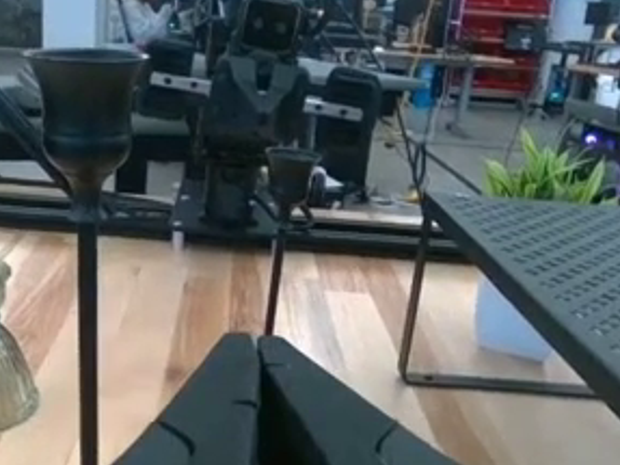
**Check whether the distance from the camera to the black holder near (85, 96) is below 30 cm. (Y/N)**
Y

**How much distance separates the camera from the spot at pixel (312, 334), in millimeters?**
About 577 mm

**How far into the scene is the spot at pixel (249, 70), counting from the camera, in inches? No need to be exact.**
About 21 in

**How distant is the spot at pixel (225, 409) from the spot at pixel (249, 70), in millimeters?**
About 479 mm

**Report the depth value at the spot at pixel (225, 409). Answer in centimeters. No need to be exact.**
About 8 cm

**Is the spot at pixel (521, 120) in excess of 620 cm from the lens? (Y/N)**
N

